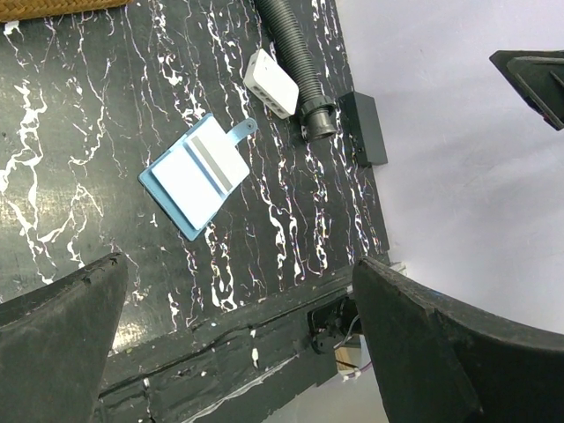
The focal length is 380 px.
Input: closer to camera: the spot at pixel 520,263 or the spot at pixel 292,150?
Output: the spot at pixel 292,150
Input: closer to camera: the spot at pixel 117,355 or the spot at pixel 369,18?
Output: the spot at pixel 117,355
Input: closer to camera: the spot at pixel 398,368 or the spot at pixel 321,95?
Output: the spot at pixel 398,368
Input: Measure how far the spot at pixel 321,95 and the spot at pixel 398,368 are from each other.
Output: about 0.633 meters
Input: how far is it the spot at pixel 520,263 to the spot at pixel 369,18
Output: about 0.621 meters
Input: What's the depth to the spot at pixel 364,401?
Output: about 0.705 meters
